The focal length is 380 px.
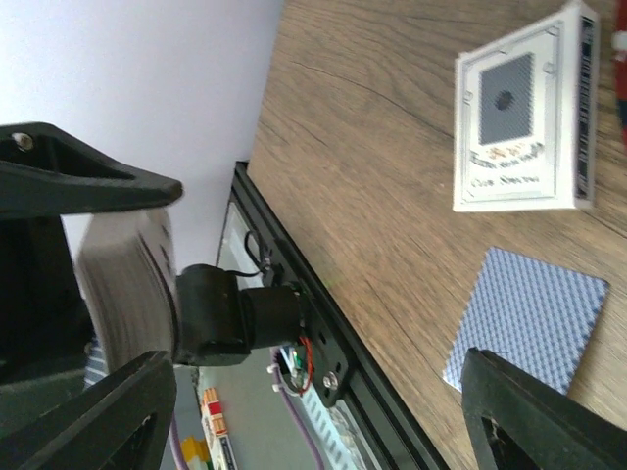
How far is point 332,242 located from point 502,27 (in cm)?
21.8

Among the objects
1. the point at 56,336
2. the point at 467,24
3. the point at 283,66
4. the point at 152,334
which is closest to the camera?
the point at 152,334

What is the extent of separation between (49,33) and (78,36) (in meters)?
0.03

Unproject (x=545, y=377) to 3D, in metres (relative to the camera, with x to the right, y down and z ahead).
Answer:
(0.113, 0.069, 0.183)

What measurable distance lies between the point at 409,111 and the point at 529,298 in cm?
15.4

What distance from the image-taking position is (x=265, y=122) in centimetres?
51.3

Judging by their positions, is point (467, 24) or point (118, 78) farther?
point (118, 78)

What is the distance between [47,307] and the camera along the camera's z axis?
0.16 metres

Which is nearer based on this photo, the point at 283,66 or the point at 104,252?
the point at 104,252

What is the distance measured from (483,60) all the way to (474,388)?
0.598 feet

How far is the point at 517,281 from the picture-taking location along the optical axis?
8.03 inches

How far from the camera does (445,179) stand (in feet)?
0.83

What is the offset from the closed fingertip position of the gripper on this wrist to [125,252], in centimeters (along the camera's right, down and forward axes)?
(-4.8, -3.0, 0.1)

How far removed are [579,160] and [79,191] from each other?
0.654ft

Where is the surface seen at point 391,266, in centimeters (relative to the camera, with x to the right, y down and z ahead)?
(6.2, 2.5, 29.7)

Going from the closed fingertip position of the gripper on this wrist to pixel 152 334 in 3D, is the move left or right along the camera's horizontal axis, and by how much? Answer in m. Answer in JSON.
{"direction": "left", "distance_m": 0.044}

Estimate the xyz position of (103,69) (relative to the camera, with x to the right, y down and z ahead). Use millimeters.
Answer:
(-261, -208, 474)

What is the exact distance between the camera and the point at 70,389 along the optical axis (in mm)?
138

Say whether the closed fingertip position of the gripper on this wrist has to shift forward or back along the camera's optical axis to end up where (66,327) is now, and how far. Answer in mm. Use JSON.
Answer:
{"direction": "forward", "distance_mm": 68}

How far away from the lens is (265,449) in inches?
20.21

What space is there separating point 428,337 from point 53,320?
8.67 inches

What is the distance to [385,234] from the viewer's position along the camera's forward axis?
0.30m

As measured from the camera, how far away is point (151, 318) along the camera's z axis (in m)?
0.10

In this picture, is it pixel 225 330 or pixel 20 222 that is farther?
pixel 225 330

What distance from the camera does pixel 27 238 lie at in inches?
5.85

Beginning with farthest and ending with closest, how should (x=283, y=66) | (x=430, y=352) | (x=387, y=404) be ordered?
(x=283, y=66) → (x=387, y=404) → (x=430, y=352)

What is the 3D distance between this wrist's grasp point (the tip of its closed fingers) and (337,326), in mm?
269
